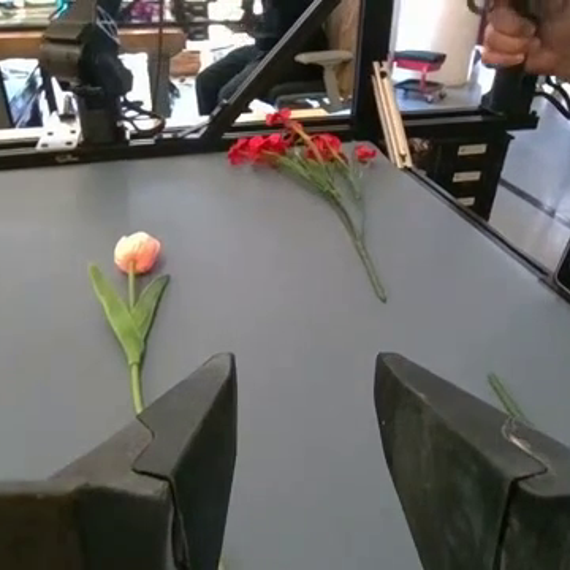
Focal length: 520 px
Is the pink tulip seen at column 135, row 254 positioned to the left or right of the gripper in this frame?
Left.
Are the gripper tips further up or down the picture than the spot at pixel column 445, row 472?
Up.
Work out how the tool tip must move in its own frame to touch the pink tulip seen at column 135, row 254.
Left: 4.5 inches, then down: 2.4 inches, then forward: 12.3 inches.
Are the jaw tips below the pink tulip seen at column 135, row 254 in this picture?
Yes.
